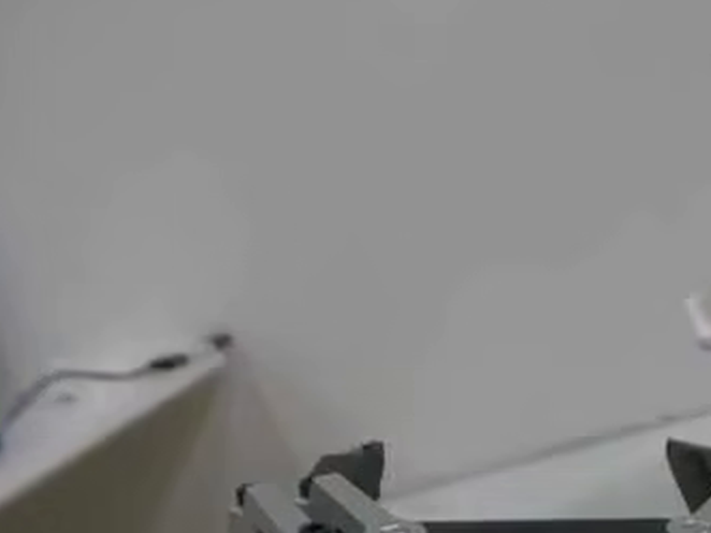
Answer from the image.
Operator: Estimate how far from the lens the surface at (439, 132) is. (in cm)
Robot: 67.1
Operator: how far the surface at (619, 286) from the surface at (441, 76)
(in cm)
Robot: 26.0
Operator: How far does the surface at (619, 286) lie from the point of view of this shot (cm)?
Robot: 64.3
